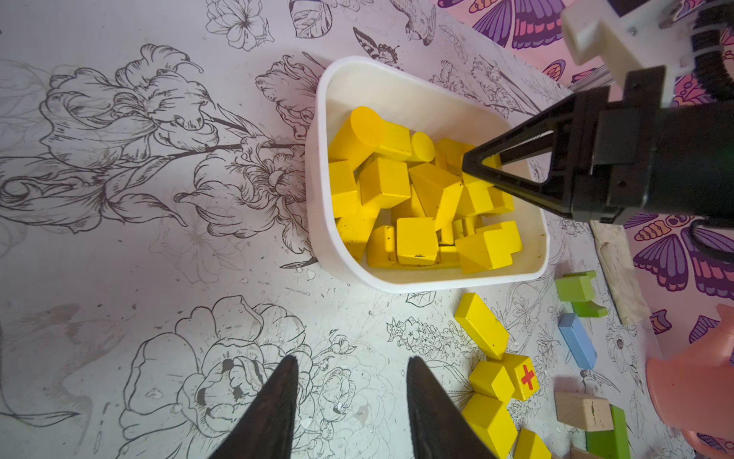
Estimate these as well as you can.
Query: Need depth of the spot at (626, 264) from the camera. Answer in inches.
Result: About 19.6 in.
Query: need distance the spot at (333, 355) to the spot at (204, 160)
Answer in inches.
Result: About 6.4 in.
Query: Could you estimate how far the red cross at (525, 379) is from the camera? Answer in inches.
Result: About 9.7 in.
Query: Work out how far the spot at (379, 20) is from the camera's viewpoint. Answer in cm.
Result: About 32.3 cm.
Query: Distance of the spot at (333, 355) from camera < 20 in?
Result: Yes.
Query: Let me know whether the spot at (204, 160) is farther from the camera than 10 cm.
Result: Yes.
